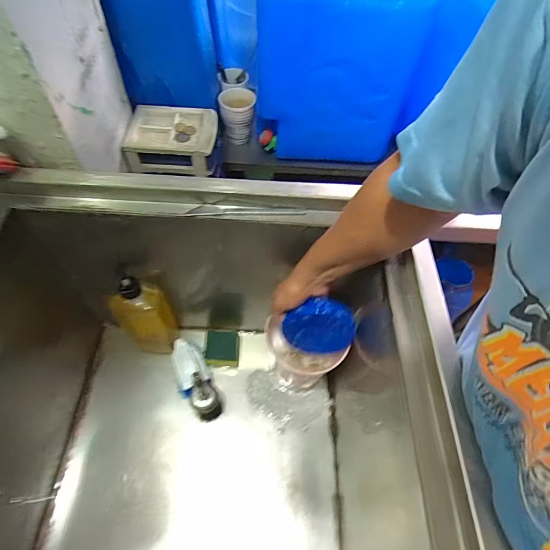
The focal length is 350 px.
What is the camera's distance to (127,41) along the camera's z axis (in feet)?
2.136

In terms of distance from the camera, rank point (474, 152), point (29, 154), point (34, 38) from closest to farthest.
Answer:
point (474, 152)
point (34, 38)
point (29, 154)

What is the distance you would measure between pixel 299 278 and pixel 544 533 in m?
0.353

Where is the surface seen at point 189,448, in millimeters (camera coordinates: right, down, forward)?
(-171, 345, 707)

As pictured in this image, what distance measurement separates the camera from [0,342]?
68.5 centimetres

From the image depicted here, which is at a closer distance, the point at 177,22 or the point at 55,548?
the point at 55,548

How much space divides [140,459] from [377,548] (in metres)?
0.466

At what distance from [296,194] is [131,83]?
460 mm

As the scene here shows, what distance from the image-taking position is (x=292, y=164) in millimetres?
899

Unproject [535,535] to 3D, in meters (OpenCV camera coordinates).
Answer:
(0.188, 0.189, 0.257)

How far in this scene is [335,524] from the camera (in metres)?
0.643

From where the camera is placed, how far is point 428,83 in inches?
29.20

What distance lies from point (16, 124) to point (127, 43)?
0.314 metres

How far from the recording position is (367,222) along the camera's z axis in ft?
1.320

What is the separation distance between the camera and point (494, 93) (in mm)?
204

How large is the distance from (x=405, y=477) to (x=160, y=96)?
918mm

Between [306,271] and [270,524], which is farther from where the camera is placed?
[270,524]

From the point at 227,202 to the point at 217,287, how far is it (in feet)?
1.230

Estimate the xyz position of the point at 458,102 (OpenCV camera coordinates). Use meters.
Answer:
(0.121, -0.114, 0.233)

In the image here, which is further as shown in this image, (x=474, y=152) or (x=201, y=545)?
(x=201, y=545)

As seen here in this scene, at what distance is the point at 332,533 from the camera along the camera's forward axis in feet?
2.090

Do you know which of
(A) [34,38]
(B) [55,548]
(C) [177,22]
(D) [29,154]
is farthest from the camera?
(C) [177,22]

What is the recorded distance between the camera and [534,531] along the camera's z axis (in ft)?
0.842
